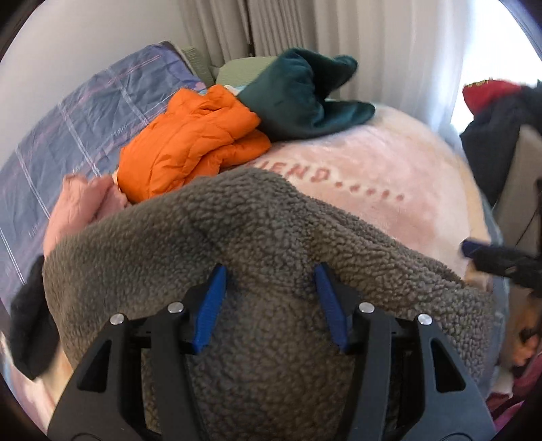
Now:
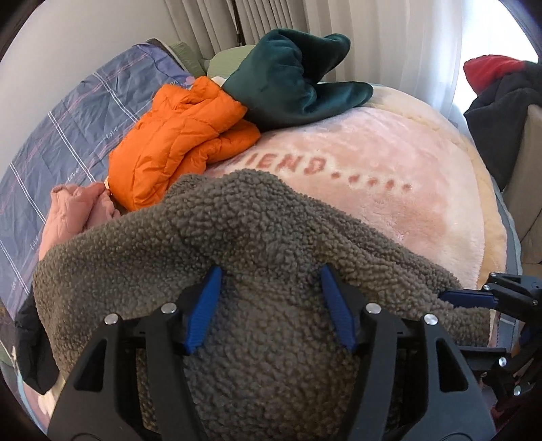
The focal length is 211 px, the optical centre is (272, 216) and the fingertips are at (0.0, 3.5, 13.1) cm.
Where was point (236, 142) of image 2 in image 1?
[249, 149]
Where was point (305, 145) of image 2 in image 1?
[311, 156]
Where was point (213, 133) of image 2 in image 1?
[230, 139]
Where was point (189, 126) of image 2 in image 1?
[208, 131]
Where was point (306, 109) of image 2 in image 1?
[314, 124]
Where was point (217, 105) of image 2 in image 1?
[235, 114]
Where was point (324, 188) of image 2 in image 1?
[328, 194]
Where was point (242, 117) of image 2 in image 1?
[255, 127]
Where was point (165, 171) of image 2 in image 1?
[183, 170]
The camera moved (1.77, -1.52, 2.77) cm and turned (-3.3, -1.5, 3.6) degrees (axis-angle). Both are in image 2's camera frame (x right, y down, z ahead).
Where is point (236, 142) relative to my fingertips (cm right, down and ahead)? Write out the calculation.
In image 1: (249, 149)
Lens distortion: small
With the camera's turn undone = (249, 149) rotated by (3.3, 1.5, -3.6) degrees = (250, 137)
Shift in x = 250 - 236 = 14 px
Pixels from centre = 250 - 272 = -22 px
Depth = (focal length · move right - pixels from centre · move ahead) / shift = (211 · 1.77 - (-22) · 2.77) / 14 = (373.47 - (-60.94)) / 14 = 434.41 / 14 = 31.0 cm
Right of the camera ≈ -5.5 cm
Down from the camera ≈ -11.4 cm
Offset = (right, down, depth) - fingertips = (-5.5, -11.4, 31.0) - (0.0, 3.5, 13.1) = (-5.5, -14.9, 17.9) cm
Between the fingers? no
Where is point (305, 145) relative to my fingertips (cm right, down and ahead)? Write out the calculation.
In image 1: (311, 156)
Lens distortion: small
With the camera's turn undone = (311, 156) rotated by (3.3, 1.5, -3.6) degrees = (313, 140)
Shift in x = 313 - 305 = 8 px, too small to triangulate
Estimated depth ≈ 27.8 cm
Right of the camera ≈ 4.5 cm
Down from the camera ≈ -9.8 cm
Offset = (right, down, depth) - fingertips = (4.5, -9.8, 27.8) - (0.0, 3.5, 13.1) = (4.5, -13.3, 14.7) cm
Between the fingers? no
